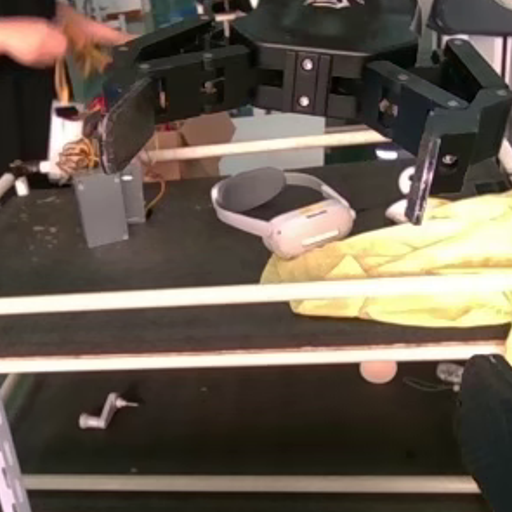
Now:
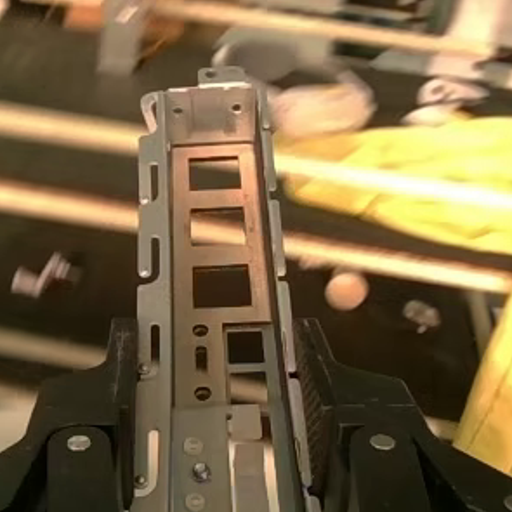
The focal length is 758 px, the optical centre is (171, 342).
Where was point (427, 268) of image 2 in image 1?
[427, 350]
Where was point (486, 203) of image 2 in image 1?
[464, 283]
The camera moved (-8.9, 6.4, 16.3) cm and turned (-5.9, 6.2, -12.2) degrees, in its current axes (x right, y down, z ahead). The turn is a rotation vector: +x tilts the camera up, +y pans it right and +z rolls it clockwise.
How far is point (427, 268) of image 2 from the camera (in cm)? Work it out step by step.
Same point in image 1: (427, 350)
Lens distortion: small
With the camera's turn undone = (427, 350) rotated by (5.9, -6.2, 12.2) degrees = (340, 317)
Shift in x = 340 − 427 = -87 px
Pixels from centre = 340 − 171 = 169 px
Depth = (focal length × move right − pixels from centre × move ahead) / shift = (758 × (-8.9) − 169 × 16.3) / (-87) = (-6746.2 − 2754.7) / (-87) = -9500.9 / (-87) = 109.2 cm
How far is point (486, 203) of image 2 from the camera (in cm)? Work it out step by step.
Same point in image 1: (464, 283)
Lens distortion: small
With the camera's turn undone = (464, 283) rotated by (5.9, -6.2, 12.2) degrees = (390, 261)
Shift in x = 390 − 486 = -96 px
Pixels from centre = 390 − 171 = 219 px
Depth = (focal length × move right − pixels from centre × move ahead) / shift = (758 × (-8.9) − 219 × 16.3) / (-96) = (-6746.2 − 3569.7) / (-96) = -10315.9 / (-96) = 107.5 cm
